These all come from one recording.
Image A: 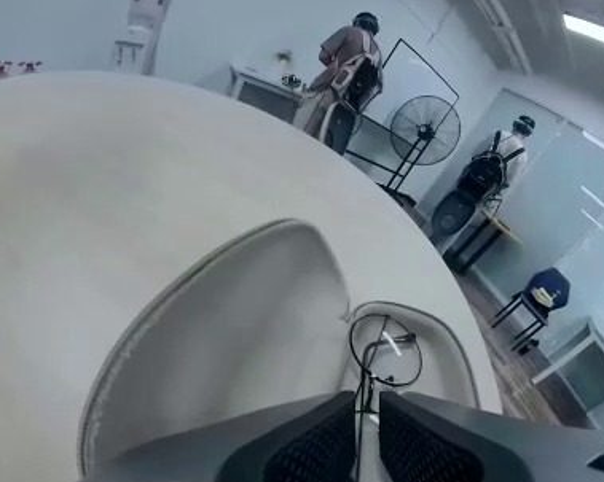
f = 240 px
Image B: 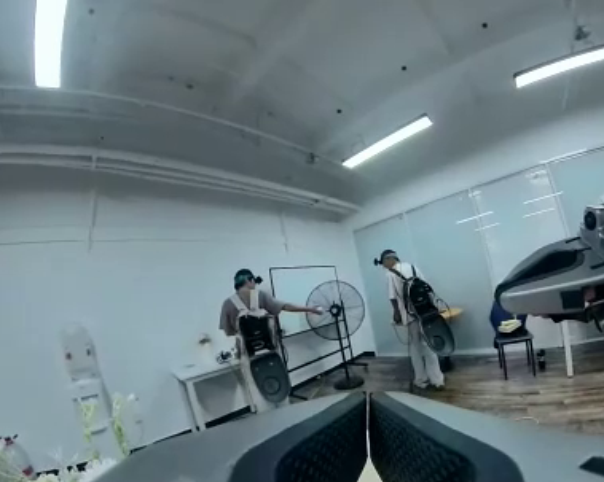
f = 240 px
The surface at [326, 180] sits 4.42 m from the camera.
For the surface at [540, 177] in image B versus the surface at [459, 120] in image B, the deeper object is the surface at [459, 120] in image B.
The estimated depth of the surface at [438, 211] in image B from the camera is 3.24 m.
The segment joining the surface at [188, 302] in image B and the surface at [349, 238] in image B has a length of 3.07 m.
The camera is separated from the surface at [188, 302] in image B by 2.66 m.
